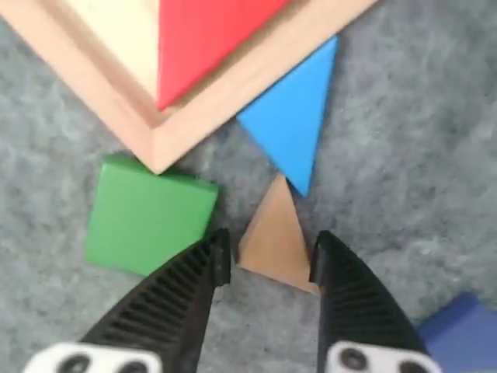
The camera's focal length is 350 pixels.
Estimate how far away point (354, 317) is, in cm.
8.7
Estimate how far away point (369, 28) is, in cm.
10.6
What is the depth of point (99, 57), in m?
0.098
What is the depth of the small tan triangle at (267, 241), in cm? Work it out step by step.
Actual size ≈ 2.4 cm
Edge pixels: (237, 250), (302, 232)
Size in the image = √((302 − 237)² + (250 − 232)²) = 67 px
Depth = focal length × actual size ÷ size in the image = 350 × 2.4 ÷ 67 = 12.5 cm
